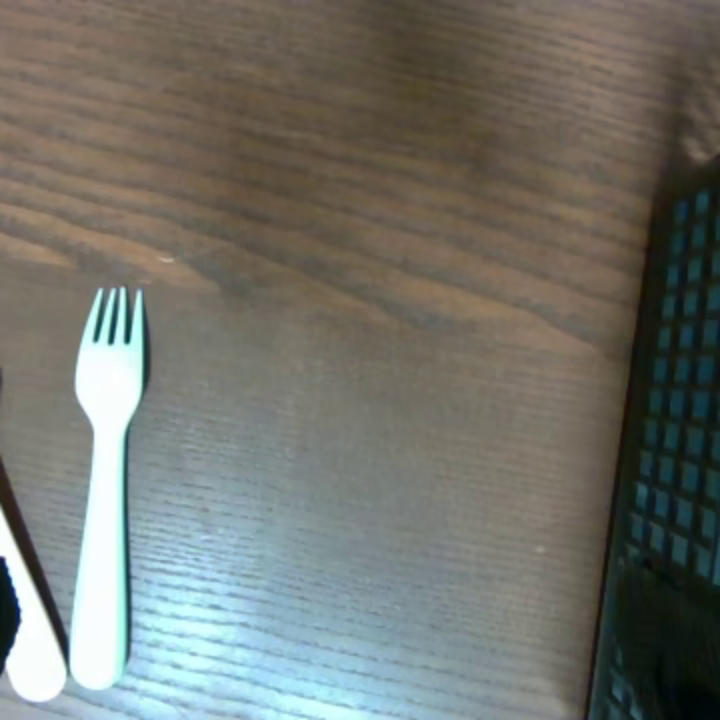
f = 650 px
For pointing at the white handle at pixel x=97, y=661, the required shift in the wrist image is down.
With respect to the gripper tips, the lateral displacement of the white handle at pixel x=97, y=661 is 8.4 centimetres left.
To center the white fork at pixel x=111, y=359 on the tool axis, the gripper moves 7.7 centimetres left and 3.8 centimetres down.
